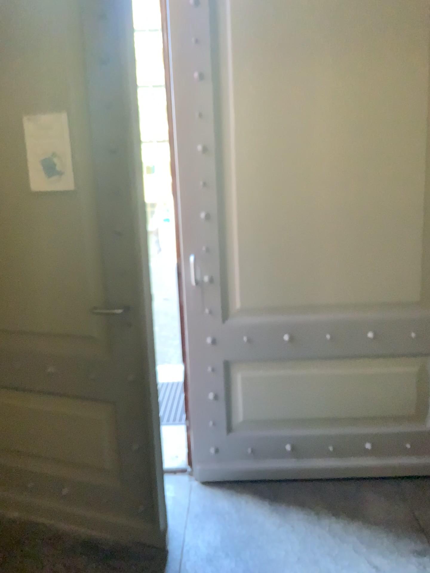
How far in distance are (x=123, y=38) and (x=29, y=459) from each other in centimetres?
187

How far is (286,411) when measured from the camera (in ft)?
8.02

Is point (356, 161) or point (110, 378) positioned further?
point (356, 161)

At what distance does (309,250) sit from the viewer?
2.29m

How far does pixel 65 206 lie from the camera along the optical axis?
6.35ft

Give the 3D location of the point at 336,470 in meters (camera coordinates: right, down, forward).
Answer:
(0.62, 0.96, 2.46)

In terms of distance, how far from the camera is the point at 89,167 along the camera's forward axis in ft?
6.11

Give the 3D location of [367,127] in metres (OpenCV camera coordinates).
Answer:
(0.68, -0.68, 2.16)

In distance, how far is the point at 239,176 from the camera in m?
2.23

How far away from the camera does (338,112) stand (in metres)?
2.15

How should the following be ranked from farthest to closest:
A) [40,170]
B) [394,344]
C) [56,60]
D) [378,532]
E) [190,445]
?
[190,445]
[394,344]
[378,532]
[40,170]
[56,60]

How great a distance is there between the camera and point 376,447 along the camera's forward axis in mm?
2453

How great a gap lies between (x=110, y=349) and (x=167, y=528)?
2.87ft

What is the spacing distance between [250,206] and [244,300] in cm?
45

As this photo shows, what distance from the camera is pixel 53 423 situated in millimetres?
2184

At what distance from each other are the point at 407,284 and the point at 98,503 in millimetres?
1741

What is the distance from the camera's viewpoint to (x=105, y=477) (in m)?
2.14

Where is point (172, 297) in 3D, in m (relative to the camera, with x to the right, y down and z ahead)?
(-0.20, 0.09, 2.36)

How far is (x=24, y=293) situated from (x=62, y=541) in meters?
1.10

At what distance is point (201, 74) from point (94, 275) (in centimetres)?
101

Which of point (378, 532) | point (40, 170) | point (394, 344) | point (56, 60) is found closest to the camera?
point (56, 60)

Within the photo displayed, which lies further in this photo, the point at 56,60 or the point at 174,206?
the point at 174,206

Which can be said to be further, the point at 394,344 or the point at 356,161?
the point at 394,344
